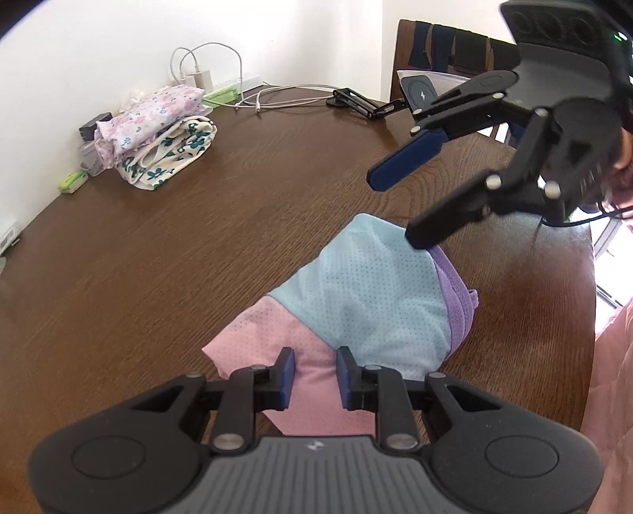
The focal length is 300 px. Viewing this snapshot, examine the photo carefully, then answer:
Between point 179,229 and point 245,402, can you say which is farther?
point 179,229

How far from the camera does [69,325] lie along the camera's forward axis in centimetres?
21.4

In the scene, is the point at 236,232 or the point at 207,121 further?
the point at 207,121

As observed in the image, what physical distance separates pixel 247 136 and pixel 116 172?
242mm

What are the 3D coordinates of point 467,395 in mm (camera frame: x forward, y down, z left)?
(79, 34, -47)

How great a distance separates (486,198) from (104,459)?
15.6 centimetres

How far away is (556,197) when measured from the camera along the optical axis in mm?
85

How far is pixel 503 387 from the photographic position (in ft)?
0.545

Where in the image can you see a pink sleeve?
(613, 375)

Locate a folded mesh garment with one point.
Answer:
[368,300]

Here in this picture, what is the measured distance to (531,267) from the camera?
0.743 ft

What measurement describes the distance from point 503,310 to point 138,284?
0.319 meters

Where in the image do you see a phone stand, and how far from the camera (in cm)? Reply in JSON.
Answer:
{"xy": [419, 95], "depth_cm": 31.2}

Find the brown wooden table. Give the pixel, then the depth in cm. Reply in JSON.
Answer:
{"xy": [198, 237], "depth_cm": 26.8}

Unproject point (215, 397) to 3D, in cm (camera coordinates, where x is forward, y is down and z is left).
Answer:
(9.4, 3.9, 3.5)

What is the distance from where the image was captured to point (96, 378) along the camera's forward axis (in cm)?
18.3

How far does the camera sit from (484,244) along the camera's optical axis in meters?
0.244

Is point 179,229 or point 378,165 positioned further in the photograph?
point 179,229

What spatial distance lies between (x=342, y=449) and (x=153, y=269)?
0.255 meters

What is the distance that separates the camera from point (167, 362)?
19.2cm

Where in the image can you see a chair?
[455, 43]

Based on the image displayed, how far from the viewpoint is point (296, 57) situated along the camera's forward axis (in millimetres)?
683
